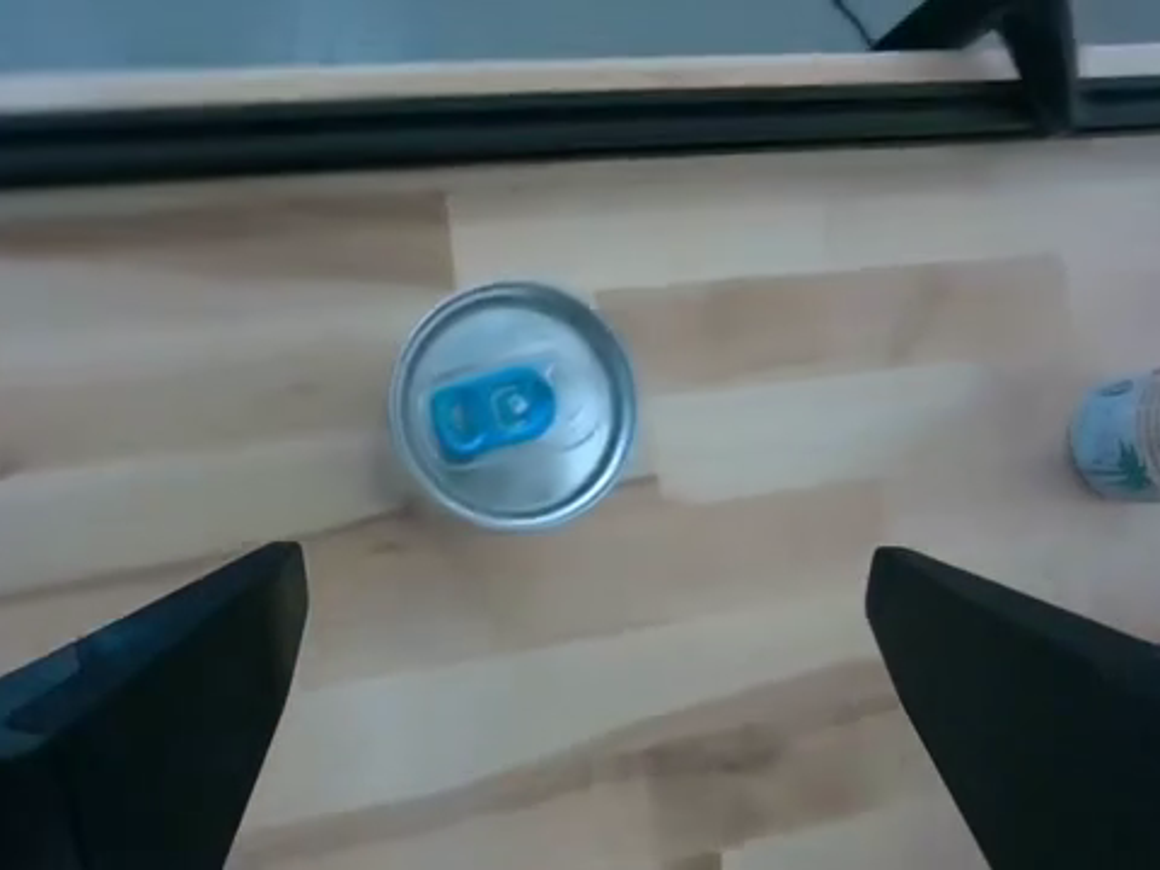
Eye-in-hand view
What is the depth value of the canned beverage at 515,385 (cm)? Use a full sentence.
The depth of the canned beverage at 515,385 is 16.2 cm.
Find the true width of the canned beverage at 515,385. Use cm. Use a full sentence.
In reality, the canned beverage at 515,385 is 5.3 cm wide.
